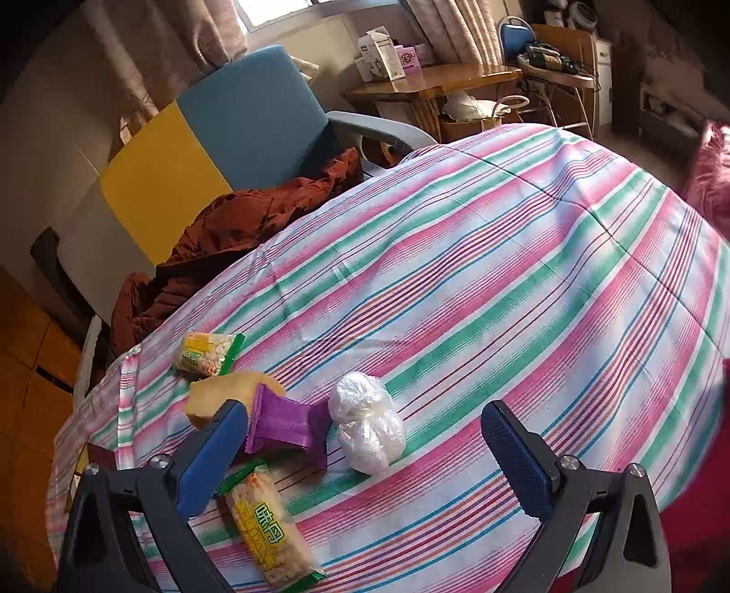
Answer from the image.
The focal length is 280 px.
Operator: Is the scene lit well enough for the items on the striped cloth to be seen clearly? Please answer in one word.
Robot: Yes
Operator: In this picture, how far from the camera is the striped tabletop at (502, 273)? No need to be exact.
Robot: That's 9 inches.
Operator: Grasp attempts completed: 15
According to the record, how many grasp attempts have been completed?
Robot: 15 grasp attempts
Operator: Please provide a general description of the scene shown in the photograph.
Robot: The photograph shows an indoor room with a table covered by a striped cloth, on which several small items, including wrapped packets, are gathered near a gripper. A chair with a dark reddish-brown garment on it stands beside the table. Curtains, a window and a wooden table with boxes on it are visible in the background.
